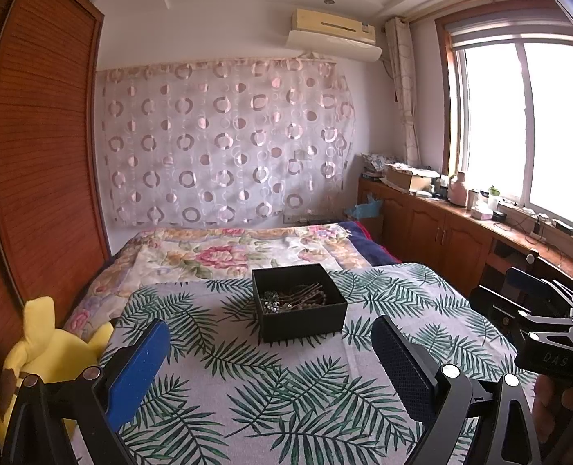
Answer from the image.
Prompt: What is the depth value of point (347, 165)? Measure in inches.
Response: About 91.1 inches

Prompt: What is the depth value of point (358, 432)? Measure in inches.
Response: About 8.1 inches

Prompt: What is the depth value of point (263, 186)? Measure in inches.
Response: About 86.7 inches

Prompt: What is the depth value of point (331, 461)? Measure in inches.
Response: About 6.8 inches

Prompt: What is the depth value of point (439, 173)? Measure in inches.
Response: About 71.5 inches

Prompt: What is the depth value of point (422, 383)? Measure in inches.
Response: About 2.5 inches

